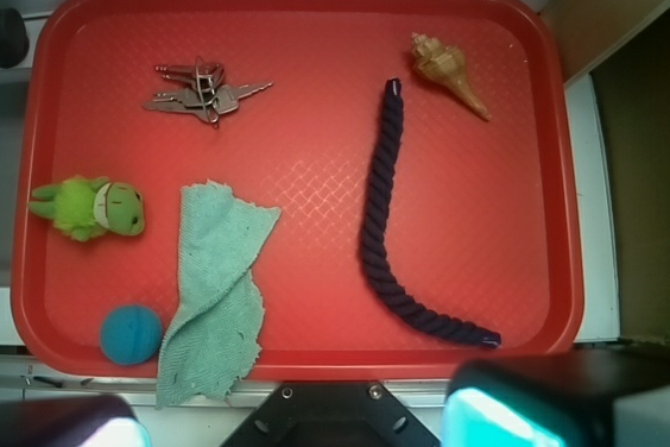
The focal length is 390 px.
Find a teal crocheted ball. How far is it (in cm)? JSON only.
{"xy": [131, 332], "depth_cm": 24.5}
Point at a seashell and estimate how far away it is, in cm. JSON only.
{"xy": [450, 74], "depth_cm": 27.3}
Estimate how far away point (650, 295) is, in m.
0.255
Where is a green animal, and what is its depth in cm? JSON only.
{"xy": [88, 207], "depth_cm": 25.2}
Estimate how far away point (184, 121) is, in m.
0.286
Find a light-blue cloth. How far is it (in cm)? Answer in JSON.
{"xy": [220, 291], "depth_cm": 26.3}
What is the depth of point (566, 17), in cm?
26.8
